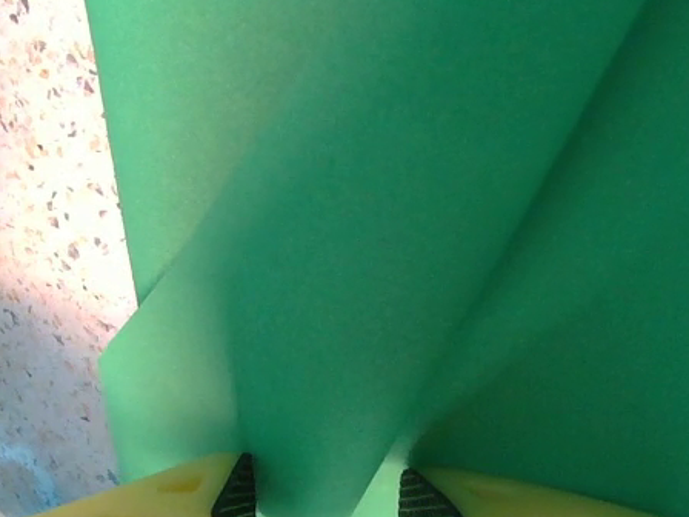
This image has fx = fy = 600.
the depth at pixel [251, 385]? Measure in millimetres. No need to be exact. Write numbers in words.
ninety-six millimetres
If I'm looking through this camera, how far away is pixel [340, 194]? Measure in millimetres. No need to be exact. Write numbers in words.
seventy-six millimetres
Tell me the distance from the viewpoint to pixel [96, 370]. Measure in millimetres. No need to be exact. Write numbers in words.
one hundred twenty-eight millimetres
depth of pixel [89, 246] relative to pixel [417, 63], how much more
Measure in millimetres. No need to be exact. Write numbers in words.
forty-nine millimetres
